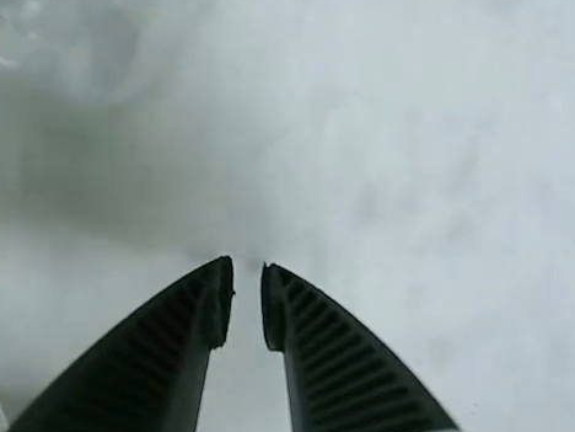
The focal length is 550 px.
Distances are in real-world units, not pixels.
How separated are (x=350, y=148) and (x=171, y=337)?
0.186 ft

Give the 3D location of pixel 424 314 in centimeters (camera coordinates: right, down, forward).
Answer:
(3.6, 2.6, 14.6)

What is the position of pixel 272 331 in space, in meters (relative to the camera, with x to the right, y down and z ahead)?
(-0.003, 0.025, 0.118)

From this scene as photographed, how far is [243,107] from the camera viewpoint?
0.400 ft

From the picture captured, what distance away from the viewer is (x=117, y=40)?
11.6 cm

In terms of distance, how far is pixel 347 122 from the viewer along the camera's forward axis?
12.3 centimetres

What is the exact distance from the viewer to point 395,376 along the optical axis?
95 mm

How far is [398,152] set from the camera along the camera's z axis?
0.13m

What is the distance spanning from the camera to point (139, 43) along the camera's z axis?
0.381 feet

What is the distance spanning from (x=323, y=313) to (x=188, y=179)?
0.150 feet

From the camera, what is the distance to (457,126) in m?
0.12

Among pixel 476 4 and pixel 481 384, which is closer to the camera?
pixel 476 4

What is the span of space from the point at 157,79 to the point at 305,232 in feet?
0.16

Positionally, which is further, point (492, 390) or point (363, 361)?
point (492, 390)

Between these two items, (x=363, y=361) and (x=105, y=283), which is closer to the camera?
(x=363, y=361)

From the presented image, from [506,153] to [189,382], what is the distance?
0.275 feet

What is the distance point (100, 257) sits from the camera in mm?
142

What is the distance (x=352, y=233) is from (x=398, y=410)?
54mm

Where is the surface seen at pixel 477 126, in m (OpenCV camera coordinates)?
(0.041, -0.020, 0.122)

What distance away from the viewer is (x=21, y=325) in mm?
153

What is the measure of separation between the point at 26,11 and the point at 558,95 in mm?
112
